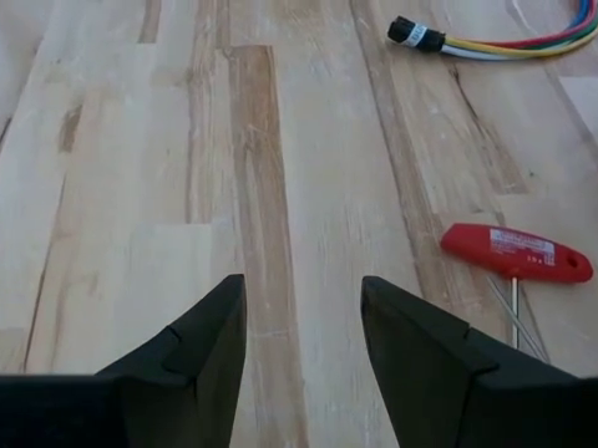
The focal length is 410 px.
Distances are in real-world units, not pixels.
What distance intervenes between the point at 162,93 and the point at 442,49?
216 mm

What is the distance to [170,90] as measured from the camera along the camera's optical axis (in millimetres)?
280

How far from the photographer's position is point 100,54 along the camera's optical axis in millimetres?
292

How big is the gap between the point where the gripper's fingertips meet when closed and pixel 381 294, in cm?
2.4

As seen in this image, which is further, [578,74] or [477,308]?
[578,74]

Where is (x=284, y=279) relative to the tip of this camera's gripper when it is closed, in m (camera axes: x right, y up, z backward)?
(-0.010, -0.011, -0.106)

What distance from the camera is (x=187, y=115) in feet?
0.882

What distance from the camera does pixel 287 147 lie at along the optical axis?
10.35 inches

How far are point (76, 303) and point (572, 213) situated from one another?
0.292 metres

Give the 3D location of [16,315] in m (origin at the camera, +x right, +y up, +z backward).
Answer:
(-0.142, -0.046, -0.190)

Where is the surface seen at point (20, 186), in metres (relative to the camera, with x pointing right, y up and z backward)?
(-0.167, 0.023, -0.227)

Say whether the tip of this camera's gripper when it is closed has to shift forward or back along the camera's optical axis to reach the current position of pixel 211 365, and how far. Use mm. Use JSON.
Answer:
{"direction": "back", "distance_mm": 44}

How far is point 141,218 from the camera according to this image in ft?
0.739

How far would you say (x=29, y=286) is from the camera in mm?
197

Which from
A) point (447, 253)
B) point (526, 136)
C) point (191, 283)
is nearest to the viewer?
point (191, 283)

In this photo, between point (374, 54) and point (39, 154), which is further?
point (374, 54)

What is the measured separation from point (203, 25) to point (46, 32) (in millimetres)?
123

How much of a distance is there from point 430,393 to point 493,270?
18.1 centimetres

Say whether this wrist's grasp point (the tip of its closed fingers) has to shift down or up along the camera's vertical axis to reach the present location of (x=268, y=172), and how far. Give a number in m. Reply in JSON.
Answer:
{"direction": "up", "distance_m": 0.051}

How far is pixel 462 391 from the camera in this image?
0.204 ft

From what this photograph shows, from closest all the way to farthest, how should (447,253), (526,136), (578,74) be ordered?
(447,253)
(526,136)
(578,74)

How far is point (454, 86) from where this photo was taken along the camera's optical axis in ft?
1.015

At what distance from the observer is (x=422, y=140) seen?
27.9 cm

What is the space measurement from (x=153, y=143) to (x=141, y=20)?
5.27 inches

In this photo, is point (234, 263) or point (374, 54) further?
point (374, 54)

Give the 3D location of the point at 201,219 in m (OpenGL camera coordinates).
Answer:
(-0.057, 0.002, -0.229)

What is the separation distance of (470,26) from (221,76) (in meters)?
0.218
